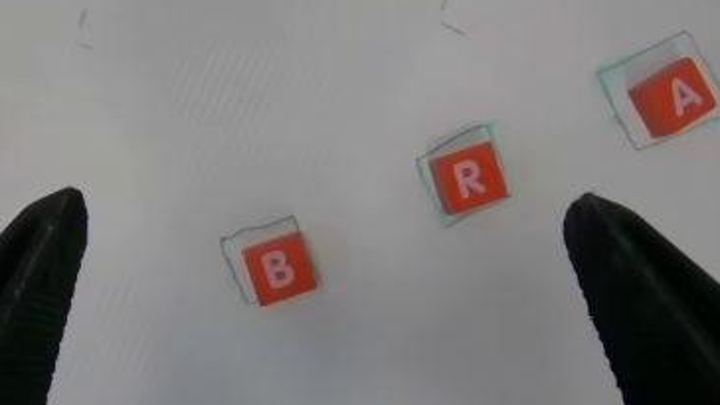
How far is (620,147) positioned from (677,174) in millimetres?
36

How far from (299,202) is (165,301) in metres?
0.085

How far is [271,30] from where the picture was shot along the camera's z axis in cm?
32.3

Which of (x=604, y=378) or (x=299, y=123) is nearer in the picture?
(x=299, y=123)

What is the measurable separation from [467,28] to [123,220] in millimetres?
201

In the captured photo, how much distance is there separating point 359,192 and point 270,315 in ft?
0.254

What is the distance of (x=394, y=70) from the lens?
33.5cm

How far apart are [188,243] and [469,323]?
152 mm

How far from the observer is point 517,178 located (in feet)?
1.142

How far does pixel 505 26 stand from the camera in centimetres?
34.7

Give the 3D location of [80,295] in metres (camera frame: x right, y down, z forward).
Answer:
(-0.140, 0.046, 0.303)

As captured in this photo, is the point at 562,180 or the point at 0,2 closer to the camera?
the point at 0,2

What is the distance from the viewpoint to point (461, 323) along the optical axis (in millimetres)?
342

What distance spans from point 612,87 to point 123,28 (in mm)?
254

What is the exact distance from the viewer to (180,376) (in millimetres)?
313

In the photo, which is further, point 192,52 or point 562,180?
point 562,180

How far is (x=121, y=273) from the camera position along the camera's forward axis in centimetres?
30.7

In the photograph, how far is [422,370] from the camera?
337 mm

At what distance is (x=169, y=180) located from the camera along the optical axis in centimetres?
31.2

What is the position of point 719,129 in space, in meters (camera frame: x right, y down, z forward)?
(0.189, -0.038, 0.371)

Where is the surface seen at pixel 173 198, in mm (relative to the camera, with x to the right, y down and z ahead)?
(-94, -2, 313)
